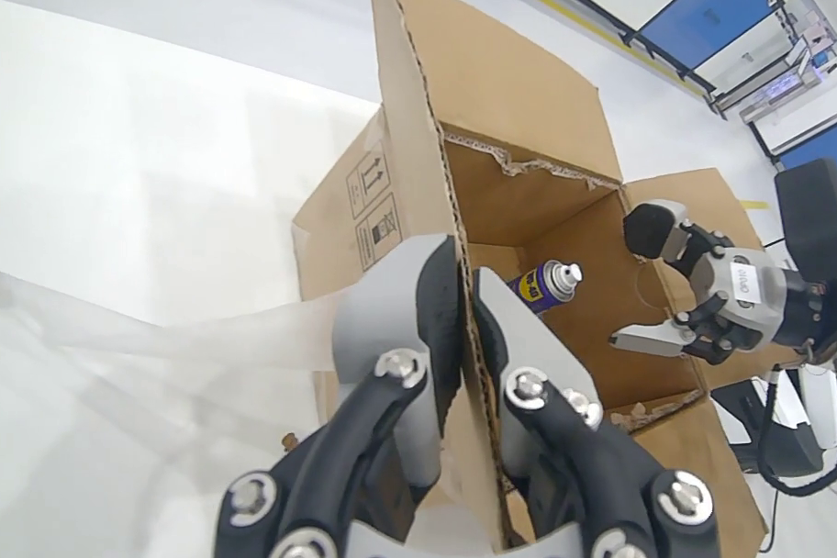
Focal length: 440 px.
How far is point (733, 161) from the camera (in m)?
4.460
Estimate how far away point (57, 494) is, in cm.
22.6
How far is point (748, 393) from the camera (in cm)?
184.6
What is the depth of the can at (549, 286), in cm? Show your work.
Actual size ≈ 4.4 cm
Edges: (538, 265), (559, 305)
Apparent size = √((559 - 538)² + (305 - 265)²) = 45 px
Distance = focal length × actual size / apparent size = 440 × 4.4 / 45 = 43.0 cm
